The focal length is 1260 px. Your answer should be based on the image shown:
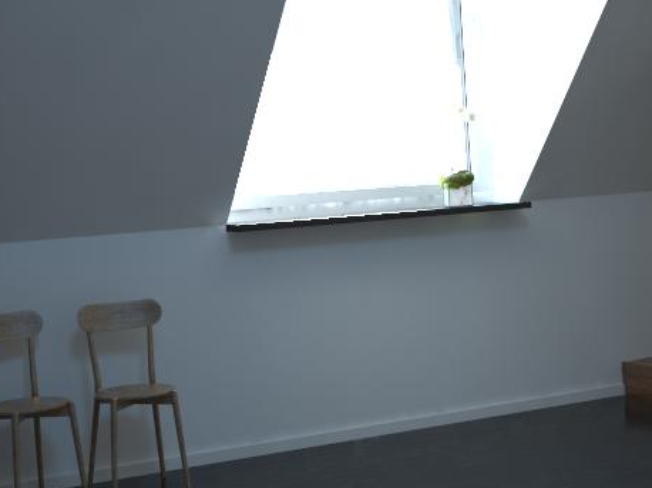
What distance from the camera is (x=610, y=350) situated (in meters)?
6.02

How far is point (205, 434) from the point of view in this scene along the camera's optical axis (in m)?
5.12

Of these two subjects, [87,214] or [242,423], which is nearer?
[87,214]

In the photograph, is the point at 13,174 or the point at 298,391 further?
the point at 298,391

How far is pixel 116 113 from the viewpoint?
451cm

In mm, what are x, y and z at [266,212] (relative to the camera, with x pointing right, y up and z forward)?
(-254, 136, 5426)

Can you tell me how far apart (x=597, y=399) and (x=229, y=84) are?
8.16ft

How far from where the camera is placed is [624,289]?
6.06 m

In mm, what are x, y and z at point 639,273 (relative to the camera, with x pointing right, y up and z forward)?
(1503, -141, 6097)

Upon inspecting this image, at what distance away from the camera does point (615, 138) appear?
5.73 m

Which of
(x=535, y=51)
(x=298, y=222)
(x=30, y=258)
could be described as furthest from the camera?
(x=535, y=51)

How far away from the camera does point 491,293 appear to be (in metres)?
5.72

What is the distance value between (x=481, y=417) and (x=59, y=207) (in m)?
2.16

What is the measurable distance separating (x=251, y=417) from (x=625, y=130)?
2.13 m

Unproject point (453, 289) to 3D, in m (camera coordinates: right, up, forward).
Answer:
(0.56, -0.20, 5.63)

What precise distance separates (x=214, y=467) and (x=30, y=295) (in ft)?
3.29

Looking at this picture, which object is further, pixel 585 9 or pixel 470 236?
pixel 470 236

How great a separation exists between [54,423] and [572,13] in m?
2.70

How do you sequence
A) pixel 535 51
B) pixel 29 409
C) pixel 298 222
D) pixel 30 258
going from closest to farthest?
pixel 29 409
pixel 30 258
pixel 298 222
pixel 535 51

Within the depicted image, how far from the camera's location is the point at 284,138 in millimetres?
21600

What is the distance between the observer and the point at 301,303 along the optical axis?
208 inches

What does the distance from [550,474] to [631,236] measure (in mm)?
1801

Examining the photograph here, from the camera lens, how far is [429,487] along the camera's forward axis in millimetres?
4550
